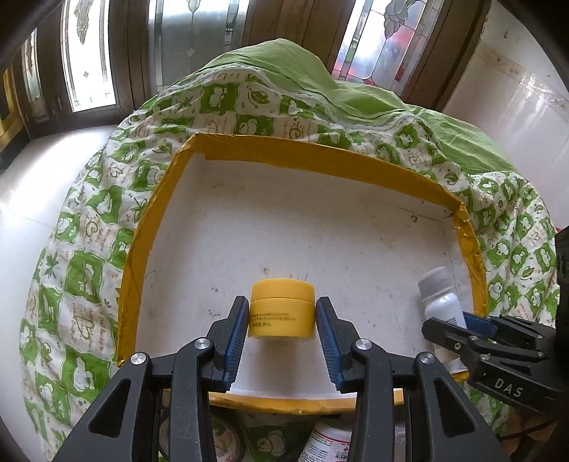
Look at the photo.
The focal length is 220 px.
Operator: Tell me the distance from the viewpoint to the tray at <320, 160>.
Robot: 18.0 cm from the camera.
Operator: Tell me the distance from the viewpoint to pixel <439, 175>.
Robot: 22.0 cm from the camera.
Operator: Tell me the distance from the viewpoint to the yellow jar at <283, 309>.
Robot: 10.5 cm from the camera.
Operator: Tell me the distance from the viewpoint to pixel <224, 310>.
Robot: 14.1 cm from the camera.
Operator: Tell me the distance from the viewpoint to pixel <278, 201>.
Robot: 18.8 cm from the camera.
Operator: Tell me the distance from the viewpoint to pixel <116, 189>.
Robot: 15.5 cm from the camera.
